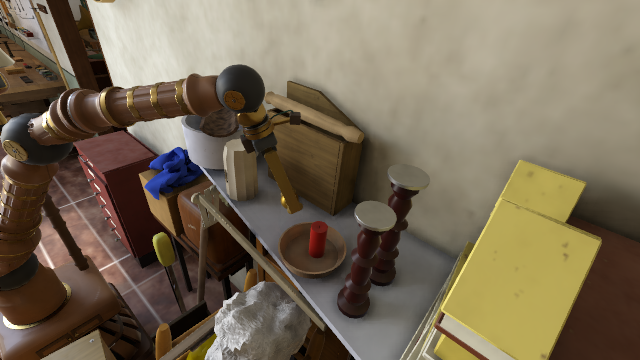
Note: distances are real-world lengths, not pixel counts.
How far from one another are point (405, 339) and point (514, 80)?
55.4 cm

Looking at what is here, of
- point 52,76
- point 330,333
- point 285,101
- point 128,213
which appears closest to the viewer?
point 285,101

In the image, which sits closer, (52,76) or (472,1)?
(472,1)

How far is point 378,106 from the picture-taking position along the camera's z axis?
0.753 m

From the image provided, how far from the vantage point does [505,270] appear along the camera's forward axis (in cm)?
31.7

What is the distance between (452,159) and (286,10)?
618mm

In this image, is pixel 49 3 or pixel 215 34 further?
pixel 49 3

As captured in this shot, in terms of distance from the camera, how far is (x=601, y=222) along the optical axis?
0.545 m

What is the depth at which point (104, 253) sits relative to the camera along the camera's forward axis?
225.5cm

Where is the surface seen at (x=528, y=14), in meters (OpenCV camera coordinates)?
(0.362, -0.287, 0.497)

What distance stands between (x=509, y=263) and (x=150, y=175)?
1594mm

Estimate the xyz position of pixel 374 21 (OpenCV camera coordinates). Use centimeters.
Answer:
(12.8, -37.3, 67.3)

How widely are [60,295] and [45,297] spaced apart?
5.5 cm

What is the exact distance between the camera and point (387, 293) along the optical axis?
2.212 ft

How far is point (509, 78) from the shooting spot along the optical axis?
1.803 feet

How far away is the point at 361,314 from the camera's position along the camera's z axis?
0.612 metres

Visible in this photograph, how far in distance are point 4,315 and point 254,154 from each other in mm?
1162

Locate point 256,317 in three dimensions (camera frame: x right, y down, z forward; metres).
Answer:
(-0.164, 0.355, 0.739)

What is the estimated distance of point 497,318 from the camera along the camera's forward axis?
303 mm

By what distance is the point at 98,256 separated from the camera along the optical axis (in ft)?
7.309

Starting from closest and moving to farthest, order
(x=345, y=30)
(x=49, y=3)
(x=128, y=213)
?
(x=345, y=30)
(x=128, y=213)
(x=49, y=3)

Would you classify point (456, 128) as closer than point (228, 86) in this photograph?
No

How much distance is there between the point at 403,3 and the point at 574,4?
0.968ft
